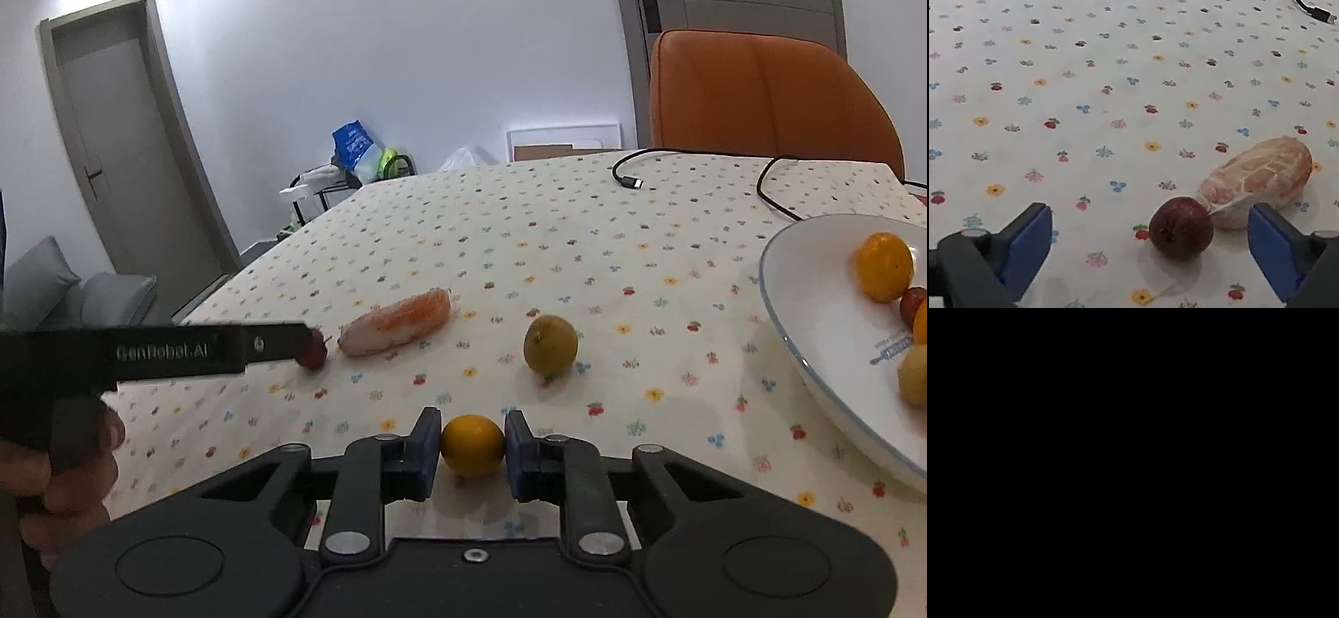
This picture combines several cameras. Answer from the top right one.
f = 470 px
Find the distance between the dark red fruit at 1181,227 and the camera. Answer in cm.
approx. 17 cm
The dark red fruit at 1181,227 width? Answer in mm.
approx. 25 mm
